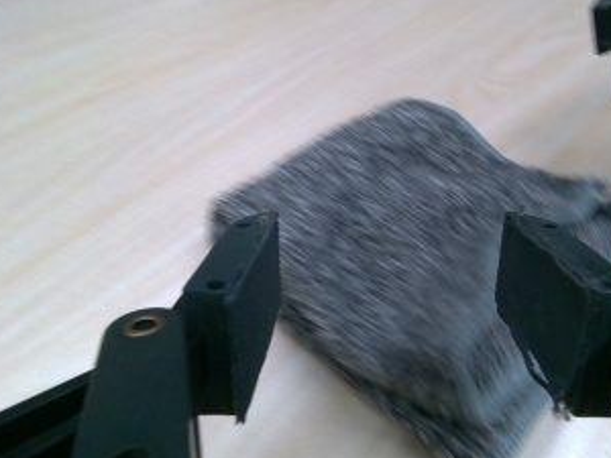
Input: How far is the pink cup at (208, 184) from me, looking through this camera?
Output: There isn't a pink cup in this view.
Input: What distance is point (432, 157) from the camera at?
Output: The range from the camera to point (432, 157) is 8.2 inches.
Input: If you measured straight from point (261, 17) to point (308, 251) with a ruler, what would you get?
Output: The actual distance between point (261, 17) and point (308, 251) is close to 9.9 inches.
Input: At which pixel can you see the towel, and how far away, in inches?
Output: (410, 214), 7.5 inches
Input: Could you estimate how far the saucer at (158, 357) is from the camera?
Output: This image doesn't seem to have a saucer in it.
